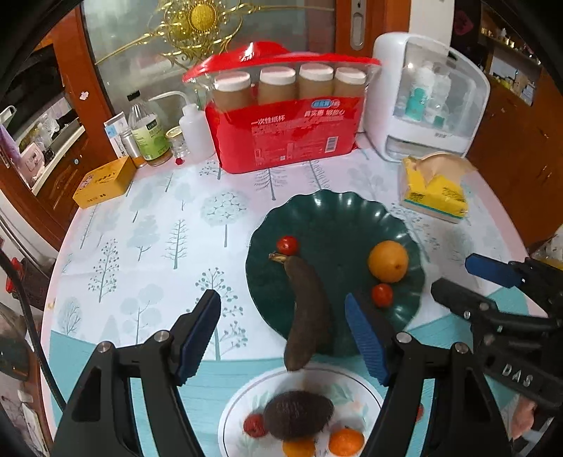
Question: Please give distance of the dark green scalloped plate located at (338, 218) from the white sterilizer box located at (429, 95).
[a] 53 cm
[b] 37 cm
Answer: b

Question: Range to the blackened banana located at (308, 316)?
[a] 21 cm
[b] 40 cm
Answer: a

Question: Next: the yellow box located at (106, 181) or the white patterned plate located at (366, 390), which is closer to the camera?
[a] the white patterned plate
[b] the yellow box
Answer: a

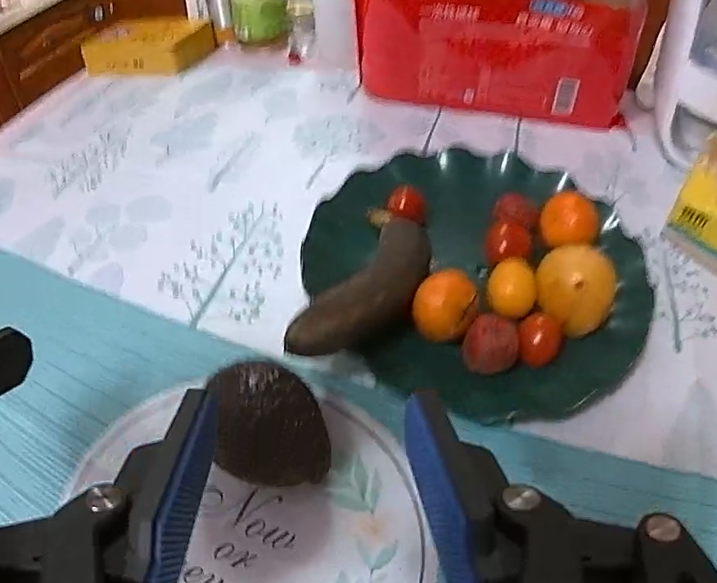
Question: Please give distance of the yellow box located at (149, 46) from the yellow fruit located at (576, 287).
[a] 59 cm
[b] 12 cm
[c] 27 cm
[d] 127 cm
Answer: a

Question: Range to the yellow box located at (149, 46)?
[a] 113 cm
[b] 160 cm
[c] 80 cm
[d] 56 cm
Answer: d

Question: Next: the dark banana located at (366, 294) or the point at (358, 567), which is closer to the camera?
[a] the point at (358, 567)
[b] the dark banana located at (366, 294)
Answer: a

